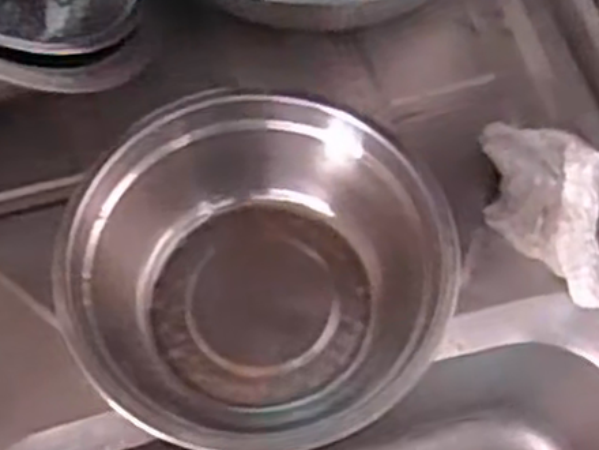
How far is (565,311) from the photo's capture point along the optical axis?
0.658 meters

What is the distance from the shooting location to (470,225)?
2.296 feet

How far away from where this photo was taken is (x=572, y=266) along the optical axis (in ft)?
2.147

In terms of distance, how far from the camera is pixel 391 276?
2.091ft

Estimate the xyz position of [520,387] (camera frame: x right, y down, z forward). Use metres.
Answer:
(0.170, 0.125, 0.774)

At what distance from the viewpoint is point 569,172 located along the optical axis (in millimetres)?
642

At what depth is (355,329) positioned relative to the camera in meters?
0.655

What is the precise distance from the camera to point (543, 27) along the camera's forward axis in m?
0.780

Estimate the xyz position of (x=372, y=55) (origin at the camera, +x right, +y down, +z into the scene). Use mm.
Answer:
(55, -127, 772)

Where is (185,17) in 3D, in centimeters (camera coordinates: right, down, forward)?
(-8.2, -15.0, 74.0)

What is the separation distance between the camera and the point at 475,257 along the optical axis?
68.6cm

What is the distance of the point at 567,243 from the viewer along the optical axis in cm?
65.1

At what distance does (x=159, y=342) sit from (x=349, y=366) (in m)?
0.122

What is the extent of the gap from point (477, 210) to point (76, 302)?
0.280m

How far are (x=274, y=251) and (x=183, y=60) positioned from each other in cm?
16.3

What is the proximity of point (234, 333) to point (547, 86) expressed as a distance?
310mm

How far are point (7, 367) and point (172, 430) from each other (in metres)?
0.155

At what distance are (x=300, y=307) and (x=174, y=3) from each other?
24.2cm
